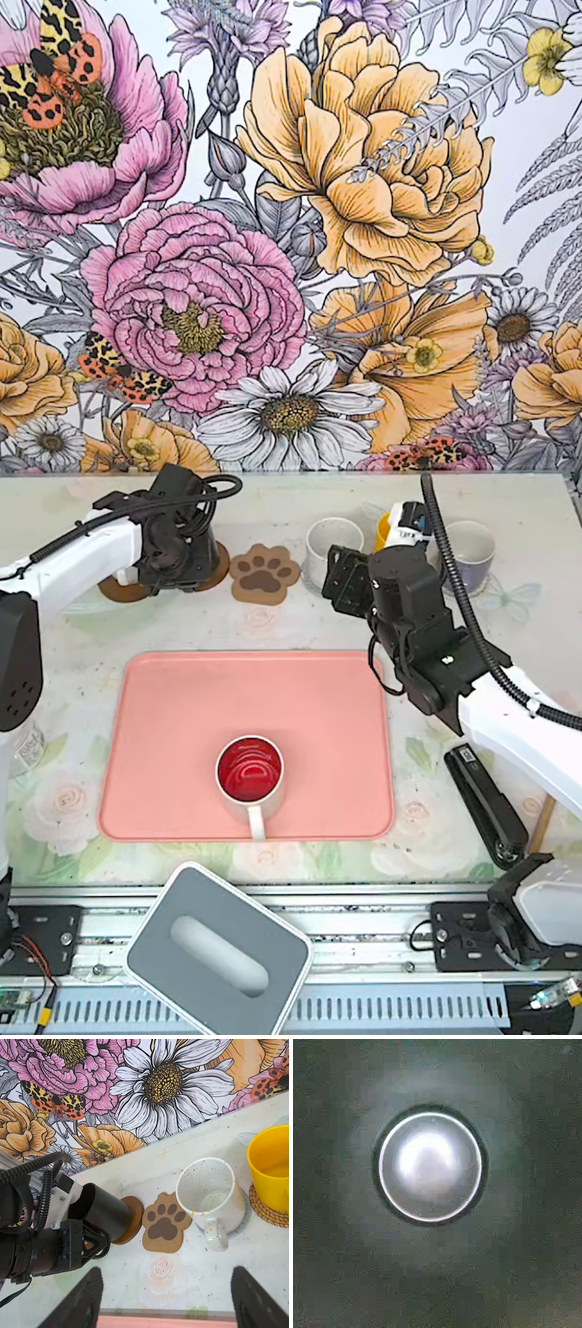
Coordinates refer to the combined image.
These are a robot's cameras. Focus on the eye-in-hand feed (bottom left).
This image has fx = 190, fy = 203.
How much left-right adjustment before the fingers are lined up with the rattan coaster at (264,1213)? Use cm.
Just about 16.0 centimeters to the right.
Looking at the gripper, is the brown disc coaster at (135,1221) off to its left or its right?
Left, judging by the image.
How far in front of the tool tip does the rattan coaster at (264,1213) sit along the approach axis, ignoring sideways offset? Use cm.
17.9 centimeters in the pointing direction.
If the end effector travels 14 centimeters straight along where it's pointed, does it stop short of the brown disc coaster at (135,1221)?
Yes
